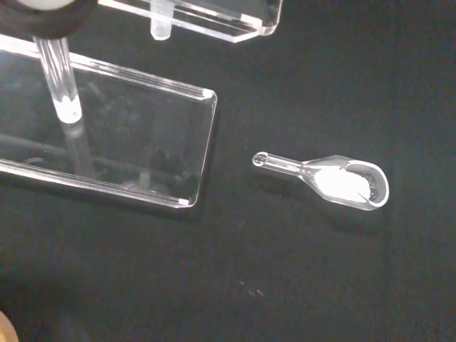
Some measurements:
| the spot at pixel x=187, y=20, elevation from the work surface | 180 mm |
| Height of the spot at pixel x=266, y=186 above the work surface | 0 mm |
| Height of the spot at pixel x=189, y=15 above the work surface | 182 mm |
